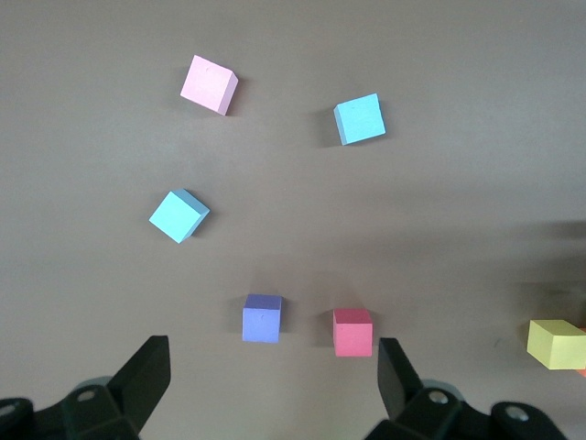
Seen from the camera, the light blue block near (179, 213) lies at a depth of twenty-two inches.
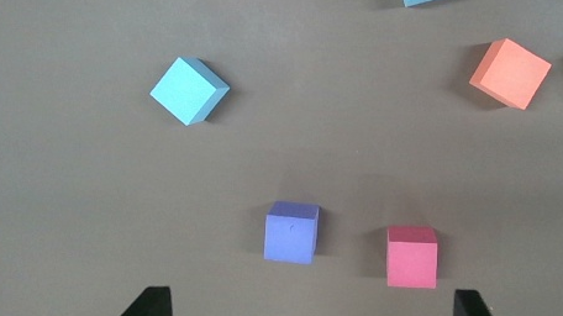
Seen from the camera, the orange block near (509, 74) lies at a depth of twenty-two inches.
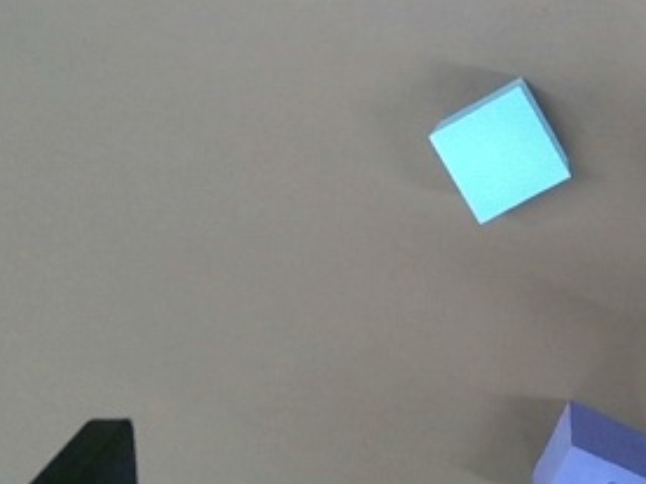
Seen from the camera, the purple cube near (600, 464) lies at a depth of twenty-two inches.
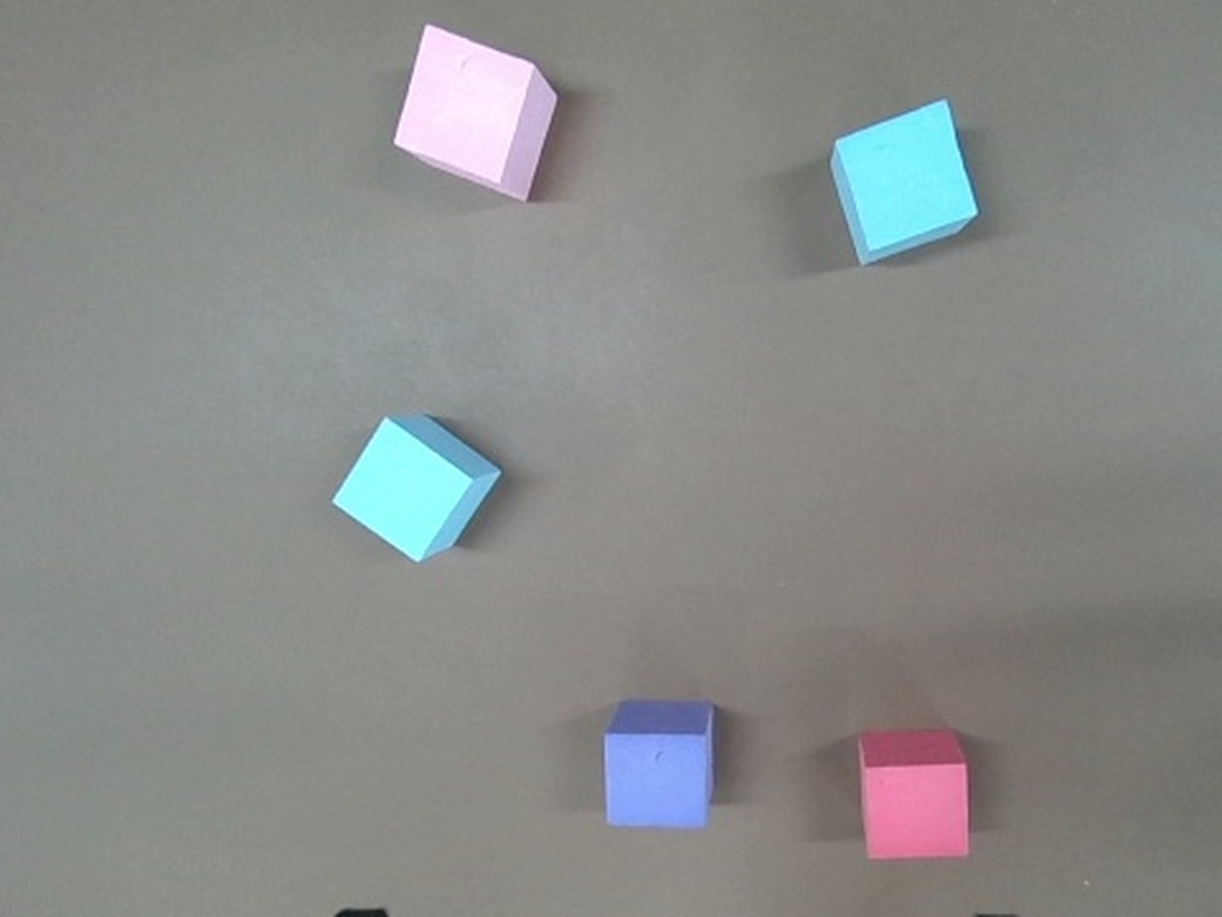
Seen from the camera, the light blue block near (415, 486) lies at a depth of twenty-two inches.
